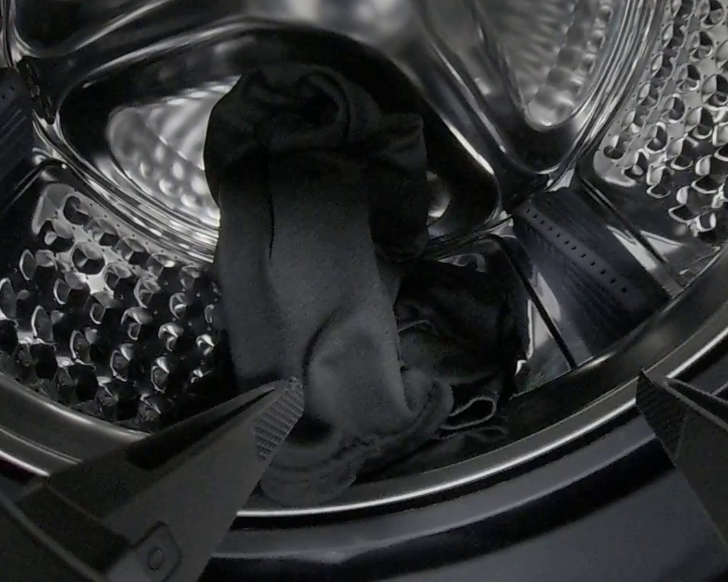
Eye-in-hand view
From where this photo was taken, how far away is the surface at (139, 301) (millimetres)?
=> 254
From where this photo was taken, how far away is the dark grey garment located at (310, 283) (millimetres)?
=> 143
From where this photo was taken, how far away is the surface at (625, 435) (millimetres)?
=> 105
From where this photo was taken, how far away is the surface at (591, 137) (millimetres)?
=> 252
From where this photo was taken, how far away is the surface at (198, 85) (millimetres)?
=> 204
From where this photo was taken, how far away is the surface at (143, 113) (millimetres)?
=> 221
